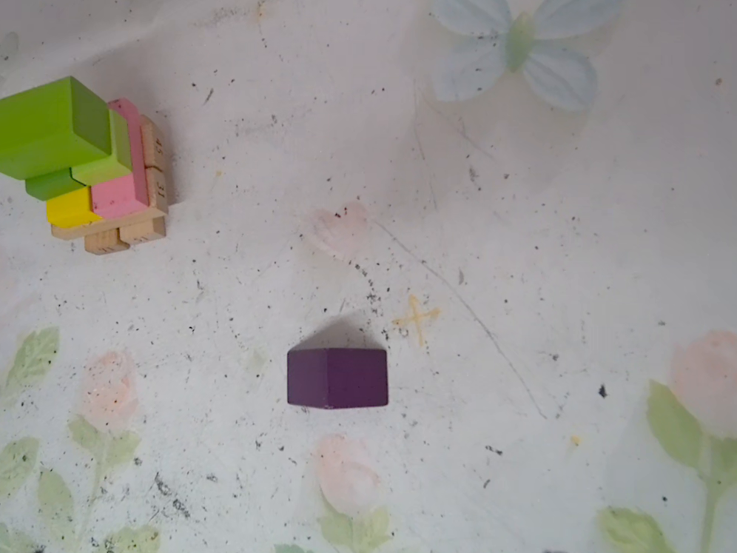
Camera distance of point (455, 406)?
A: 46.2 centimetres B: 27.3 centimetres C: 78.3 centimetres
B

Camera distance of point (69, 323)?
A: 30.6 centimetres B: 17.4 centimetres C: 5.6 centimetres D: 9.8 centimetres
A

Camera distance of point (266, 430)?
A: 13.9 centimetres B: 28.2 centimetres C: 6.9 centimetres
B

